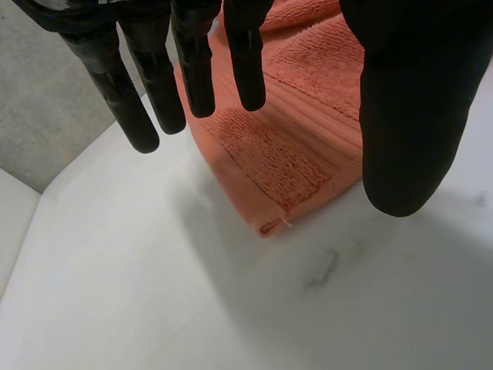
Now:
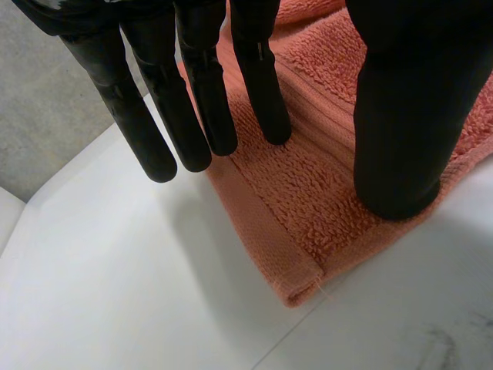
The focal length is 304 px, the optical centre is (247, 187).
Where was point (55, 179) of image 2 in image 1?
[66, 172]
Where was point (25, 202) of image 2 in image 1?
[40, 193]
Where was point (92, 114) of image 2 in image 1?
[98, 111]
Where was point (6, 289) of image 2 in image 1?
[33, 266]
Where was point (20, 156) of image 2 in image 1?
[33, 151]
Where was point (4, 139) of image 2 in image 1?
[19, 135]
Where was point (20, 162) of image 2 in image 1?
[34, 156]
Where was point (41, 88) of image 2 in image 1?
[51, 88]
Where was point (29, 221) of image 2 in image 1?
[46, 210]
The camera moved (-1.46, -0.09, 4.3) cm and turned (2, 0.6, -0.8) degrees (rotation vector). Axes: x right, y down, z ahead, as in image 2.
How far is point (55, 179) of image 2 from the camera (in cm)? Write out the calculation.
Match in image 1: (66, 172)
Lens distortion: small
With the camera's turn undone = (66, 172) rotated by (-2, -0.6, 0.8) degrees = (62, 180)
Shift in x = 62 − 55 = 7 px, too small to triangulate
Estimated depth ≈ 49.8 cm
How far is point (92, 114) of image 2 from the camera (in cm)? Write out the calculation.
Match in image 1: (98, 111)
Lens distortion: small
With the camera's turn undone = (98, 111) rotated by (-2, -0.6, 0.8) degrees = (96, 120)
Shift in y = 120 − 114 = 6 px, too small to triangulate
Estimated depth ≈ 53.0 cm
